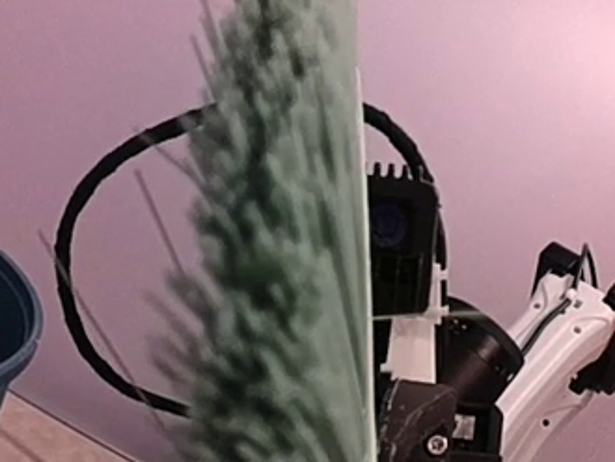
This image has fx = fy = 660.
(1) What distance separates the surface at 68,410 from the camera?
Solution: 31.4 inches
(2) So how far away from us is the surface at 573,353 in this picture?
Solution: 16.8 inches
(3) Straight-line distance, the surface at 530,73 to the surface at 97,418?
Solution: 26.4 inches
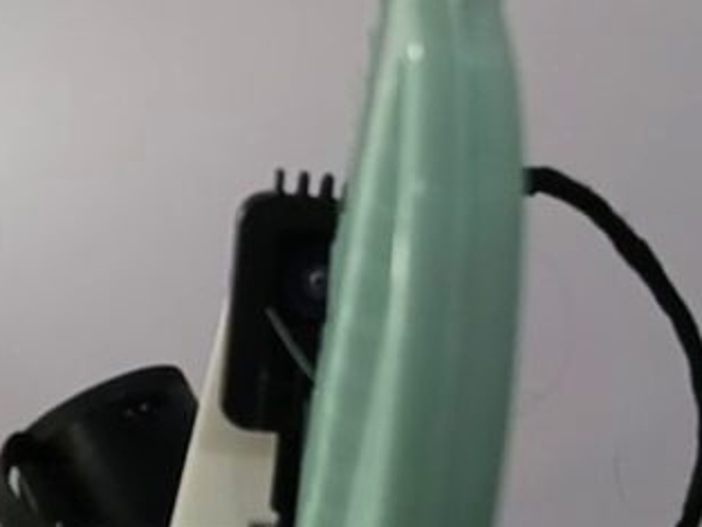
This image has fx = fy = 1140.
(4) What distance separates the surface at 608,7 from the camera?
Solution: 30.2 inches
(5) So how far away from us is the surface at 433,176 in this picture?
Solution: 3.5 inches
(6) Straight-line distance, the surface at 404,324 to the surface at 608,7?
Solution: 28.5 inches
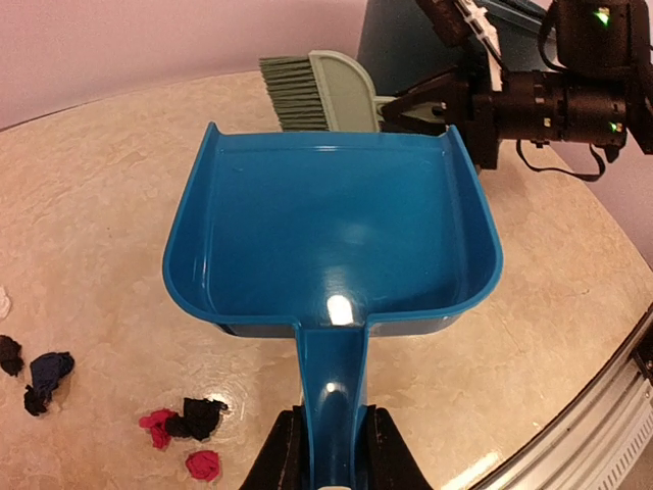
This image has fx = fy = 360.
(7) What distance separates the surface at 53,164 from the camera?
Solution: 15.9 inches
(8) So how far away from us is the surface at 411,244 in this picture?
Solution: 5.4 inches
(9) Straight-line distance, the surface at 269,183 to the surface at 411,244?
Solution: 2.6 inches
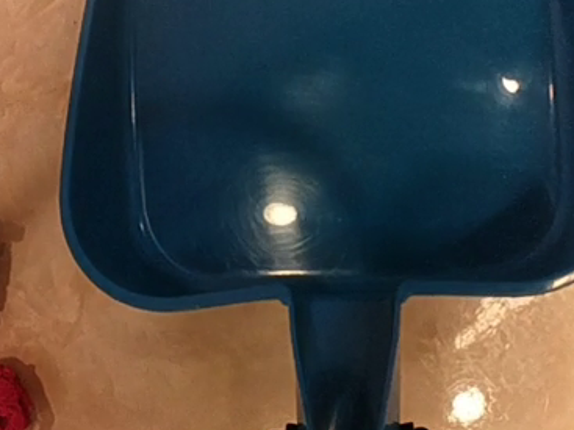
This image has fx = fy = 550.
(10) What distance separates the surface at 33,401 from the camera?
Solution: 6.0 inches
(11) So how far away from us is the surface at 77,402 in this picture?
Solution: 5.9 inches
(12) Straight-line distance, the surface at 55,80 to the surface at 193,255?
Solution: 2.6 inches
